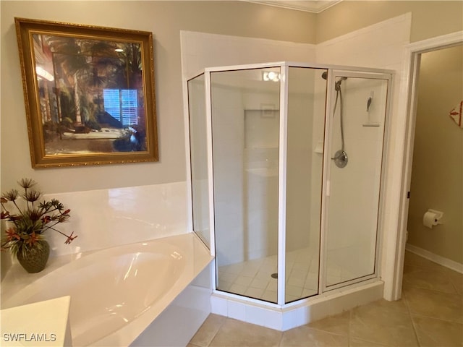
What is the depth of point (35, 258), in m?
1.986
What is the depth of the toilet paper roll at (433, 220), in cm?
300.6
